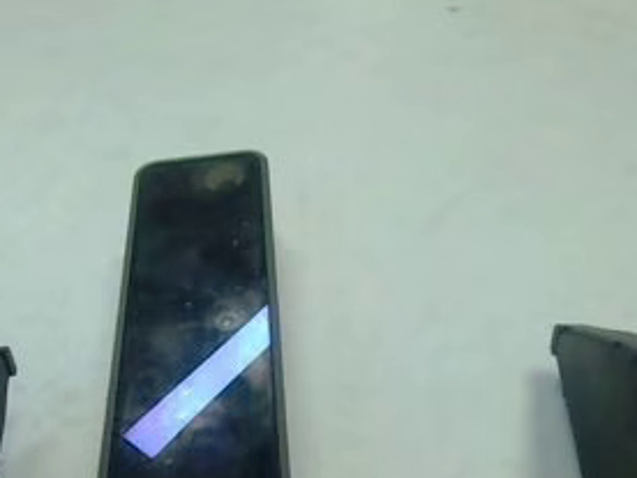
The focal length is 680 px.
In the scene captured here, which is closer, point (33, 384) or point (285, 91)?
point (33, 384)

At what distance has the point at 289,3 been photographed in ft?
0.776

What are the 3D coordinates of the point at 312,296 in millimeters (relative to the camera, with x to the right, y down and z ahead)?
(-1, 12, 143)

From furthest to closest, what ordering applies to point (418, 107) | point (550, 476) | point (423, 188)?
point (418, 107) > point (423, 188) > point (550, 476)

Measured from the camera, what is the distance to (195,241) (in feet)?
0.433

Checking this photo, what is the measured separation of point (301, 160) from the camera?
177 mm

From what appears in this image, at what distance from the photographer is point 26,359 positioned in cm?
13.4

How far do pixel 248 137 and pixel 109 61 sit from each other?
62 millimetres

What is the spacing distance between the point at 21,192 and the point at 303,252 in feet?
0.250

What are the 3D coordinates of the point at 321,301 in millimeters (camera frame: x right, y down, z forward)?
(1, 13, 142)

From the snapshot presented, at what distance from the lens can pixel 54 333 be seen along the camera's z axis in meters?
0.138

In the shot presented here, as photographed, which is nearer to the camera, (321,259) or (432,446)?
(432,446)

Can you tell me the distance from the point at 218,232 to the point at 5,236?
0.204ft

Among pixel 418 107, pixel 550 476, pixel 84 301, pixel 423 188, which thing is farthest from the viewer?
pixel 418 107

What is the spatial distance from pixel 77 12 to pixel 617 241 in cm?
18.8

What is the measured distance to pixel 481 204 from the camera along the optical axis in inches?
6.33

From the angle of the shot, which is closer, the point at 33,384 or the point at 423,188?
the point at 33,384

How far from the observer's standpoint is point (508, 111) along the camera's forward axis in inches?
7.29

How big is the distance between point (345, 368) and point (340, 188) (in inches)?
2.09

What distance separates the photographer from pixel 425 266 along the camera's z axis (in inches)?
5.81

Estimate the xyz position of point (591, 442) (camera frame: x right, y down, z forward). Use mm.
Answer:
(42, 31, 103)

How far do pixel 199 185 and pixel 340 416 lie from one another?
5.6 centimetres

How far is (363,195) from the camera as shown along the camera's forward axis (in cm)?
16.6
